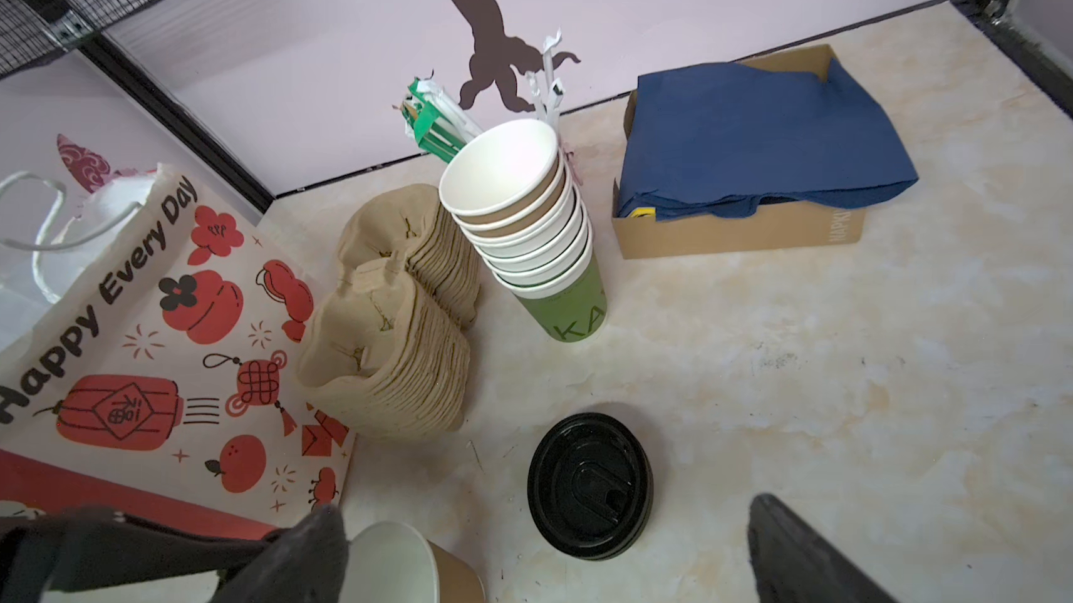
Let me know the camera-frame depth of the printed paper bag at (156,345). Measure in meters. ~0.298 meters
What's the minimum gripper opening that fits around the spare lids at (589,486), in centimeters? ~9.3 centimeters
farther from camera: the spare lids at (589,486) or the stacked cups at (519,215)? the spare lids
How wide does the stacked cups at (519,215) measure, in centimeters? ~8.3 centimeters
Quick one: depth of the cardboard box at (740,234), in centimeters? ~37.8 centimeters
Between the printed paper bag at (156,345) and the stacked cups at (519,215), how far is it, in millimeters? ~273 millimeters
